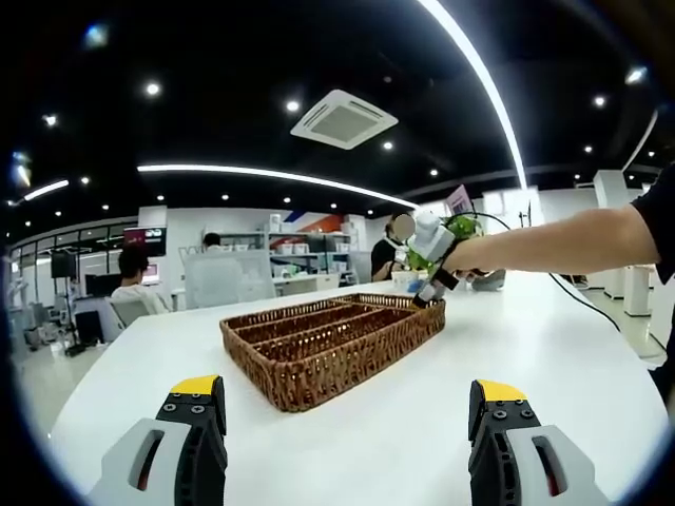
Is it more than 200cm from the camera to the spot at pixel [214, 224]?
yes
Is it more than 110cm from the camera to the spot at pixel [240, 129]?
yes
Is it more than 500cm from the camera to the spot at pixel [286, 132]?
no
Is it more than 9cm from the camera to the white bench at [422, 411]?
yes
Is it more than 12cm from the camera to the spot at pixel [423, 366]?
yes
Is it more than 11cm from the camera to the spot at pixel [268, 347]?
yes
